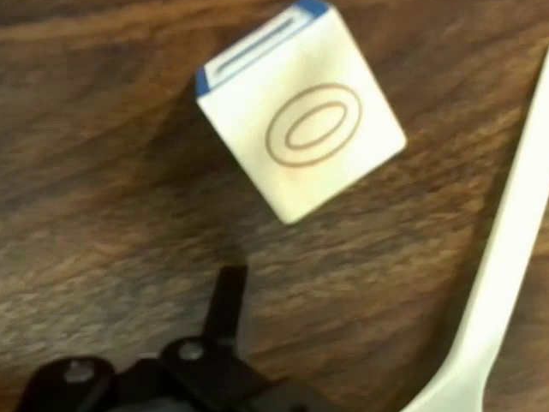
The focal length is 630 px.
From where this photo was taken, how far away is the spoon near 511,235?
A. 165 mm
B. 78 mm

A

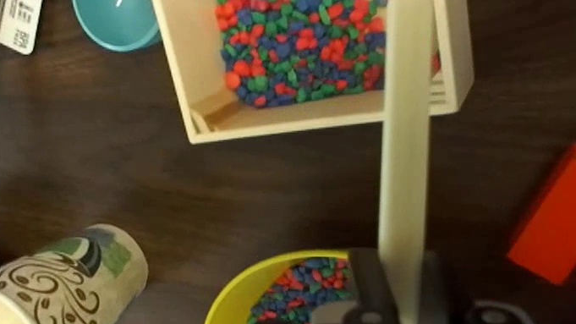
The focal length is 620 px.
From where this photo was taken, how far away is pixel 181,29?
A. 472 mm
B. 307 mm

B

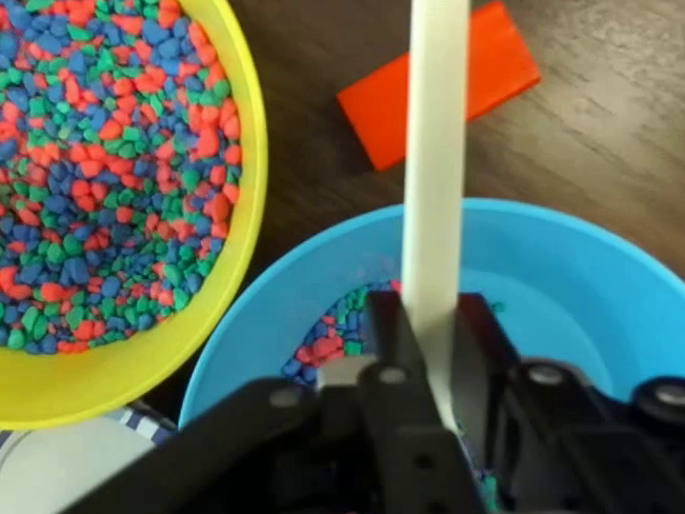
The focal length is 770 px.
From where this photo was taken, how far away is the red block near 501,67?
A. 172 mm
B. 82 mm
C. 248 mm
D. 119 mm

C

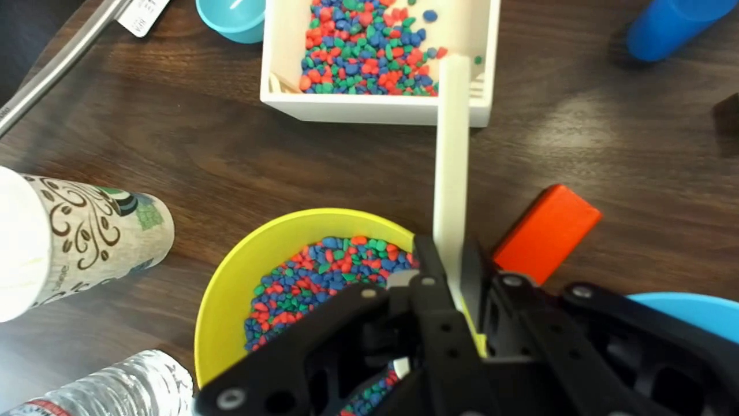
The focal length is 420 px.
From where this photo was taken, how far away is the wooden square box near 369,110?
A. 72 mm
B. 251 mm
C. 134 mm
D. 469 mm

B

